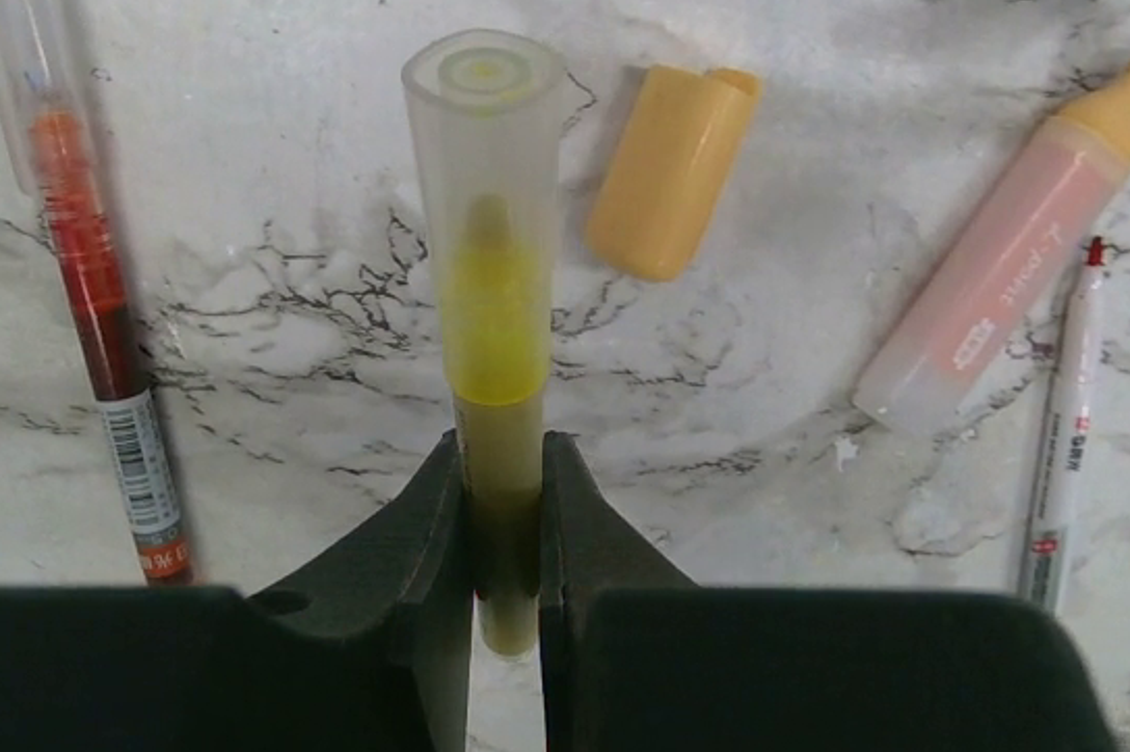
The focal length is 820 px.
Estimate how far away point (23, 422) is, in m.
0.165
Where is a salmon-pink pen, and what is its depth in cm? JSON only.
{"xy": [1010, 254], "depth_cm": 18.2}
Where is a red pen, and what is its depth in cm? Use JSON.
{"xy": [88, 254], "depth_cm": 15.1}
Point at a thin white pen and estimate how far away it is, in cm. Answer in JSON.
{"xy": [1062, 441], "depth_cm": 21.4}
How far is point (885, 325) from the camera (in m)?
0.196
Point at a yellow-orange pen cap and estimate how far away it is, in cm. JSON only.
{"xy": [671, 169], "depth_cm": 15.7}
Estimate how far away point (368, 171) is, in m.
0.163
